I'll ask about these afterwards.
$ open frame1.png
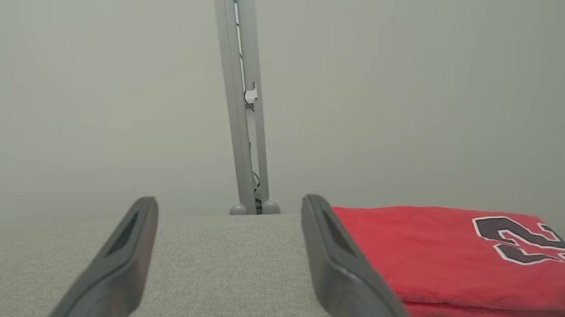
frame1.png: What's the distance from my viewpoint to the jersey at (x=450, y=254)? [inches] 13.3 in
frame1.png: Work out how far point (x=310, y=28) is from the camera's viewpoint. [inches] 26.9 in
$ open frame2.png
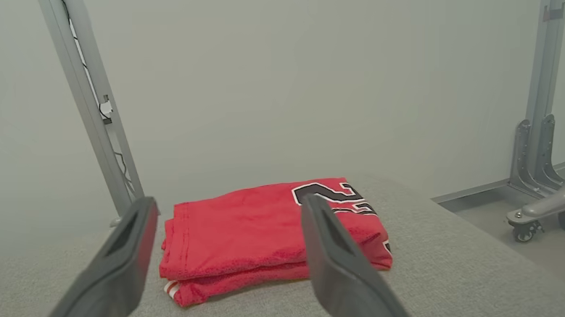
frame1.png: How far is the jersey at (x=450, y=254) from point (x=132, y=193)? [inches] 25.9 in
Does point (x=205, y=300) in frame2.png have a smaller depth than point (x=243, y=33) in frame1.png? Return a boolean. true
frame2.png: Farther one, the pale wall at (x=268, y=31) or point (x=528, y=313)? the pale wall at (x=268, y=31)
